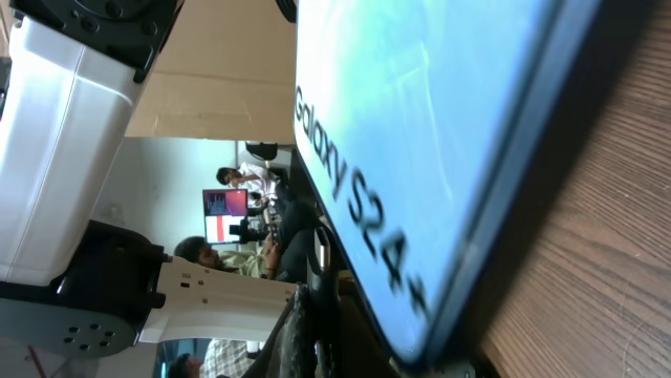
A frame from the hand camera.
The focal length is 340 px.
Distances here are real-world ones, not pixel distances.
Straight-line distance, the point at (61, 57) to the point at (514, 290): 15.9 inches.
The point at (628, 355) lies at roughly 9.7 inches from the camera.
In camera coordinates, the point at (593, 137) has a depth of 10.5 inches.
